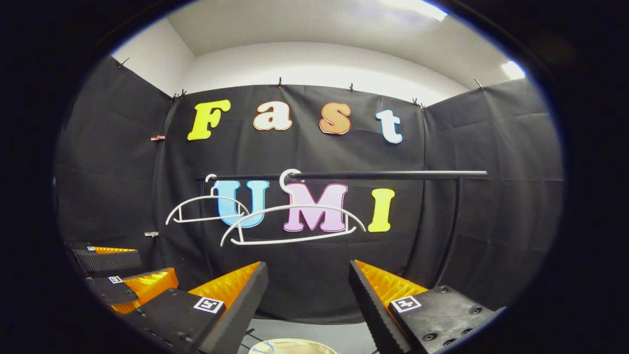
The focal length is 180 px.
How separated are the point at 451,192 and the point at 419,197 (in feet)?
0.785

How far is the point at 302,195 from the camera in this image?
2.996 feet

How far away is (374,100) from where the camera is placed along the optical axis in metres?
1.066

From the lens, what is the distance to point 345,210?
930 millimetres

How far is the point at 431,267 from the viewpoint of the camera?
78.3 cm

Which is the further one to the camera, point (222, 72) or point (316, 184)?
point (222, 72)

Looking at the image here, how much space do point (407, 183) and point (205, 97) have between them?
1.506 meters

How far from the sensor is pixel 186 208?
848 mm

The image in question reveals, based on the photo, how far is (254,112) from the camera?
939 mm

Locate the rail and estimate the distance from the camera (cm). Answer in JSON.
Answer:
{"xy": [392, 175], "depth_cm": 29.5}

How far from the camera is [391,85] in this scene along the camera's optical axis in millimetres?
1316

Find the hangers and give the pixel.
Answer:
(207, 207)

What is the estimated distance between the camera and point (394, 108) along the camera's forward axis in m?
1.082

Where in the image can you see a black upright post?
(453, 230)

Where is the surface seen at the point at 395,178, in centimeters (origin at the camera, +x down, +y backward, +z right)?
(0.1, -29.5, 14.9)

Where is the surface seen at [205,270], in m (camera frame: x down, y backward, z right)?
(0.692, -0.813, -0.714)

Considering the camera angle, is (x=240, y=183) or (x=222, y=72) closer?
(x=240, y=183)

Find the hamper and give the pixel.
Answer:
(263, 351)

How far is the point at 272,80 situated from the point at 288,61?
0.320 m

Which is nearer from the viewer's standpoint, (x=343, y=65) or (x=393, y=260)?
(x=393, y=260)

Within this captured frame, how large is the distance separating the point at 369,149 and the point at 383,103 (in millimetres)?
446
